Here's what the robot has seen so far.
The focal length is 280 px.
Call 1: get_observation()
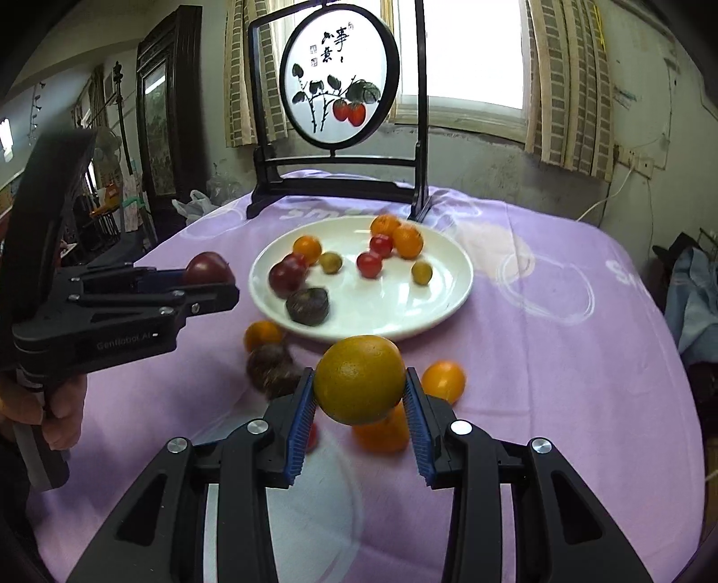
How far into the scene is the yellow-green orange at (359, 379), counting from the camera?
10.2 cm
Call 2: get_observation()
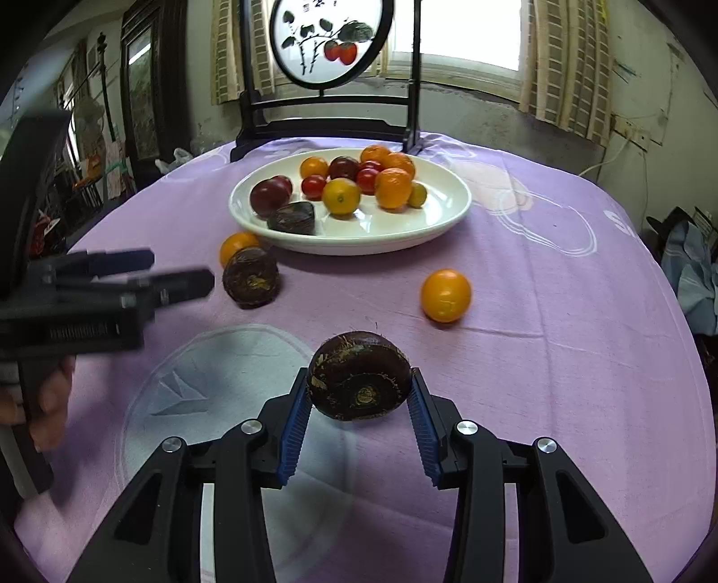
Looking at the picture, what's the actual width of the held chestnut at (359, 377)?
4.0 cm
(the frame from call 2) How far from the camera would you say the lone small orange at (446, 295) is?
16.6 cm
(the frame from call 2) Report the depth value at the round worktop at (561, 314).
18.2 cm
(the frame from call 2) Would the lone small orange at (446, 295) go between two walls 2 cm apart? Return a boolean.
false
